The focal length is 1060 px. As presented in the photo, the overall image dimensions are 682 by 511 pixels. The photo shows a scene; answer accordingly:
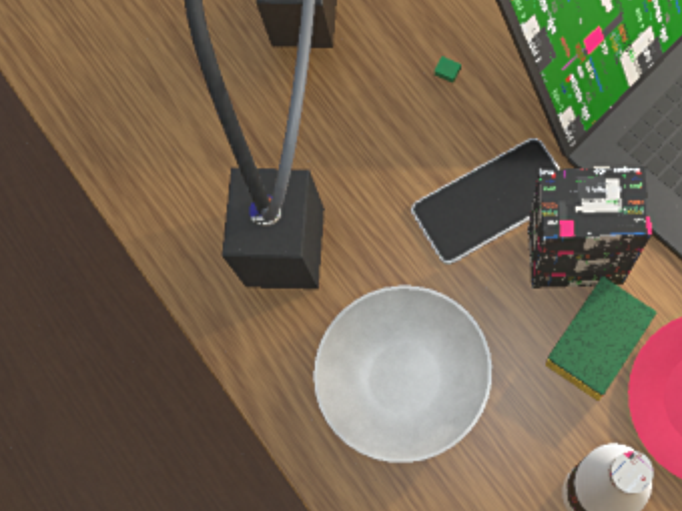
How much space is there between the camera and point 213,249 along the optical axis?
3.539 feet

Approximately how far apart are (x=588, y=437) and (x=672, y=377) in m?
0.100

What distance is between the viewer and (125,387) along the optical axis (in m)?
1.891

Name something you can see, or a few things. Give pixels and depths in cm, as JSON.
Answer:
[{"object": "sponge", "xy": [600, 339], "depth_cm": 96.9}, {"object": "phone", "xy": [482, 203], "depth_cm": 105.3}]

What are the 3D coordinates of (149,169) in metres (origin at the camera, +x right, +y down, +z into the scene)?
(-0.191, -0.088, 1.110)

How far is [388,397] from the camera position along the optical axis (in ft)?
3.325

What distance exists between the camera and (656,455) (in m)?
0.956

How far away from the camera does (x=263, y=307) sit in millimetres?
1056

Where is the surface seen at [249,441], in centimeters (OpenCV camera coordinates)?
(-14.9, 31.4, 184.1)

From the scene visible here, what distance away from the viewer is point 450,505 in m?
0.983

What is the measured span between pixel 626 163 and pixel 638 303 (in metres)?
0.157

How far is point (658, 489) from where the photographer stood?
3.164ft

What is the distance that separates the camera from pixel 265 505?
1.808 m
